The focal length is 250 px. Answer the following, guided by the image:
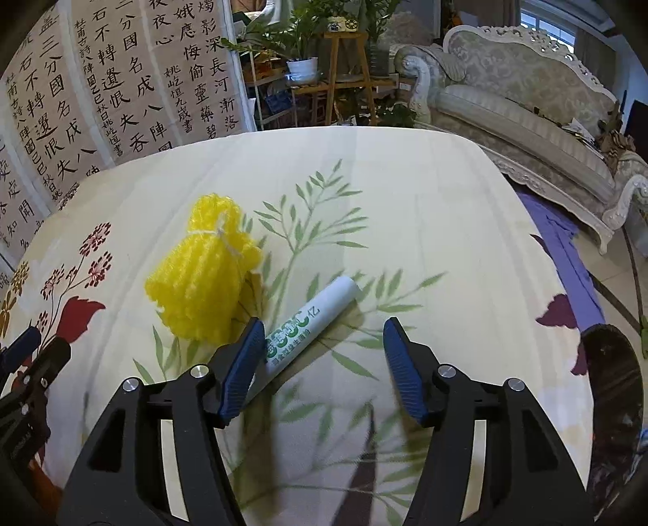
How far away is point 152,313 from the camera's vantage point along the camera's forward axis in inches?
5.43

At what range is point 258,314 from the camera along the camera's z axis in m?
0.136

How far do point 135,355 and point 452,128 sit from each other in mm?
1702

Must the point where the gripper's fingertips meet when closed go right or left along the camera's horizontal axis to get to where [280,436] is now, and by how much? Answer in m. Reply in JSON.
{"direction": "left", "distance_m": 0.022}

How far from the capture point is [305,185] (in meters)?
0.209

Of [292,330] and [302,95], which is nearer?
[292,330]

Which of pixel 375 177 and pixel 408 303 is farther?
pixel 375 177

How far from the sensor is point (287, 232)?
0.574 ft

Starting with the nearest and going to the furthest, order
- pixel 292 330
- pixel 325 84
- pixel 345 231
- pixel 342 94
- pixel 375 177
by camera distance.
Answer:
pixel 292 330
pixel 345 231
pixel 375 177
pixel 325 84
pixel 342 94

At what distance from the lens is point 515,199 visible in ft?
0.600

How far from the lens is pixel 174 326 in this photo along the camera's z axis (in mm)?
105

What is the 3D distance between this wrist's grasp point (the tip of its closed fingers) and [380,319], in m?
0.029

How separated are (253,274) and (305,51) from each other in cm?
131.3

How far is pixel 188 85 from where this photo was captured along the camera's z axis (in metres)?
0.681

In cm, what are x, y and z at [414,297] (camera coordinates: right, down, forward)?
(5.1, 2.1, 13.5)

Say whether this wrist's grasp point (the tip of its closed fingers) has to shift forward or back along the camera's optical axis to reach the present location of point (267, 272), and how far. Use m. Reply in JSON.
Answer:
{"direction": "forward", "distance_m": 0.025}

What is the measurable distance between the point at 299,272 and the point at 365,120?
53.65 inches

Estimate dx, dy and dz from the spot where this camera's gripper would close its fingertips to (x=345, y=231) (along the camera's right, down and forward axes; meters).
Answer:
(0.013, -0.057, 0.042)

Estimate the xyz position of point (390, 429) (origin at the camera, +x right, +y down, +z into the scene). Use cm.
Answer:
(3.0, 7.7, 9.3)

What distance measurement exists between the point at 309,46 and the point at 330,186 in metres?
1.254

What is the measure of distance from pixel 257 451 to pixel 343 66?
1.397m

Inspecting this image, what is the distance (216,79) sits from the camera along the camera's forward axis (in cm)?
74.9

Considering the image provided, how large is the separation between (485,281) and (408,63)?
5.417ft

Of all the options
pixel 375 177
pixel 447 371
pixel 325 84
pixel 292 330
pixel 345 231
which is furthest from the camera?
pixel 325 84

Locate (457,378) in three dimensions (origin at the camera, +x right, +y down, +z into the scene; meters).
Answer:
(0.044, 0.039, 0.068)

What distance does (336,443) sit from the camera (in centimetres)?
9.1

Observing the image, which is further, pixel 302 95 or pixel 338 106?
pixel 302 95
